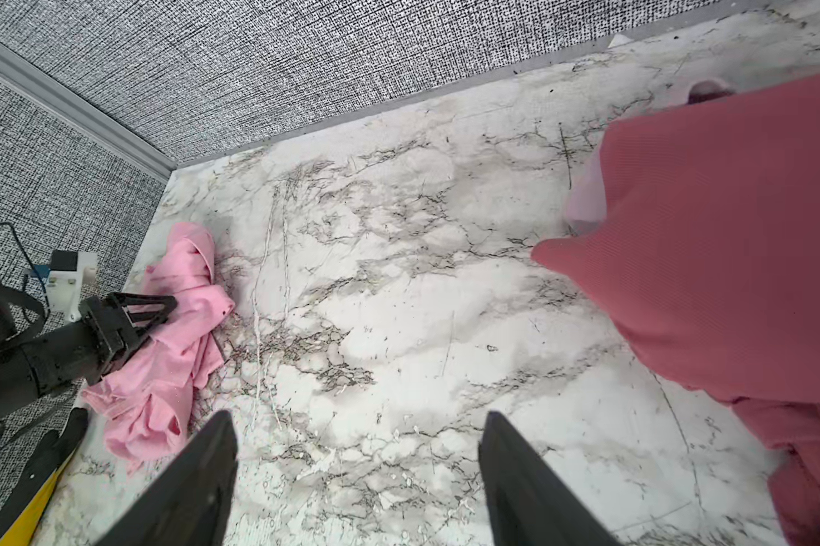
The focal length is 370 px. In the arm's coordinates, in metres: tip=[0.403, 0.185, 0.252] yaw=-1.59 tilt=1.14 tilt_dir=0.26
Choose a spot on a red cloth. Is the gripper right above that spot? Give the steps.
Red cloth: pixel (744, 263)
Where the gripper would land: (530, 470)
Error right in the picture ≈ 0.132 m
Error up in the picture ≈ 0.072 m
Picture right, in the arm's axes = (cos(yaw), sin(yaw)) = (cos(-1.59), sin(-1.59)) = (-0.019, -1.000)
Picture up, in the arm's axes = (-sin(yaw), cos(yaw)) = (1.000, -0.019)
Move = error right · picture right + error up · picture up = 0.132 · (-0.019, -1.000) + 0.072 · (1.000, -0.019) = (0.069, -0.133) m
Target = tip + move = (0.403, 0.185) + (0.069, -0.133) = (0.472, 0.052) m
Length of the move = √(0.069² + (-0.133)²) = 0.150 m
Lined up (within 0.02 m)? 0.150 ≥ 0.02, so no
